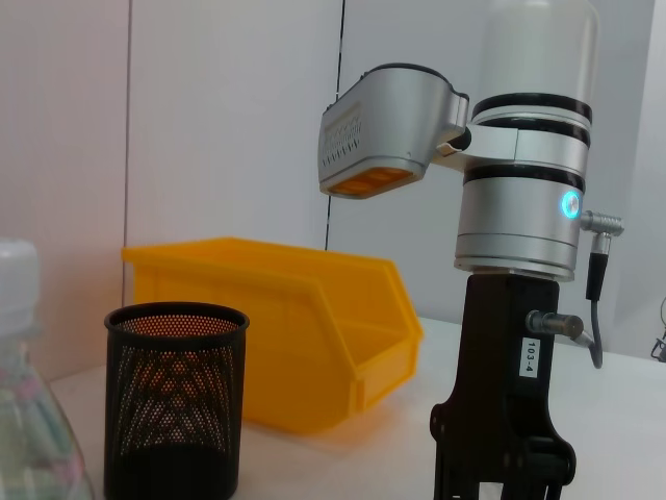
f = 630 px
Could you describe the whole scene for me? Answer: A silver robot arm with a black gripper stands on the right of a white surface, with a camera-like unit mounted on its side. To its left are an open yellow plastic bin and a black mesh cup, and part of a clear bottle with a white cap shows at the left edge. Plain pale panels form the background.
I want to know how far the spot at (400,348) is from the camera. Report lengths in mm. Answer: ~506 mm.
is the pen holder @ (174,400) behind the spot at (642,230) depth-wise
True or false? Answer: False.
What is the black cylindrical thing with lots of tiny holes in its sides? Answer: A mesh pen holder
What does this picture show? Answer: It shows a robot arm with a gripper beside a yellow bin, a black mesh cup and part of a clear bottle on a white surface.
